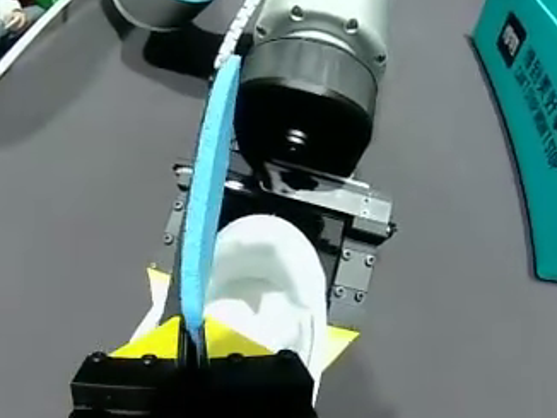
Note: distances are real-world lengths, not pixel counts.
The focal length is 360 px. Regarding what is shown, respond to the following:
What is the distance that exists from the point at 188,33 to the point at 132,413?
1.363ft

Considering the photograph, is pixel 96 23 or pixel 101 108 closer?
pixel 101 108

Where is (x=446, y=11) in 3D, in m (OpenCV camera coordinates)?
(0.301, -0.311, 0.493)

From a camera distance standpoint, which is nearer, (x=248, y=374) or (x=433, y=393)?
(x=248, y=374)

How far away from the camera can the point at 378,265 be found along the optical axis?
0.263 metres

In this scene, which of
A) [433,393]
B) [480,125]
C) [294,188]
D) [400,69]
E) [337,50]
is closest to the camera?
[337,50]

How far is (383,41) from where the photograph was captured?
0.706 ft

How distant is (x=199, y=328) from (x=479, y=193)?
0.301 meters

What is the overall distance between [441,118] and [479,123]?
0.175 feet

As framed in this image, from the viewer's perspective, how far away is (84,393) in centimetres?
7.0

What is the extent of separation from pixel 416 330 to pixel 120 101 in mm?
331

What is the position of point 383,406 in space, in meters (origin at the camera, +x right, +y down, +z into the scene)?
(0.078, 0.131, 0.212)

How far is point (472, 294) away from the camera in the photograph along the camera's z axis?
0.845 ft

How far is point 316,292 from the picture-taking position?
0.138 metres

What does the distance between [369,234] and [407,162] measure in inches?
5.85

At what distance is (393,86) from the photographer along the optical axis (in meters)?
0.368

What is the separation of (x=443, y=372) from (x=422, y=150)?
19.5 centimetres

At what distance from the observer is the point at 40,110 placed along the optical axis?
0.311 m

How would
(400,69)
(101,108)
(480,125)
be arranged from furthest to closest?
(400,69) → (480,125) → (101,108)

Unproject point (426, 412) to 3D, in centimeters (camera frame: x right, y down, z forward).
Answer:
(11.2, 13.9, 21.1)

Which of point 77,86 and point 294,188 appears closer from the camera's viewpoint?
point 294,188

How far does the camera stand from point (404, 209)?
0.290 metres

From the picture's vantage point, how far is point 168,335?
0.099 m
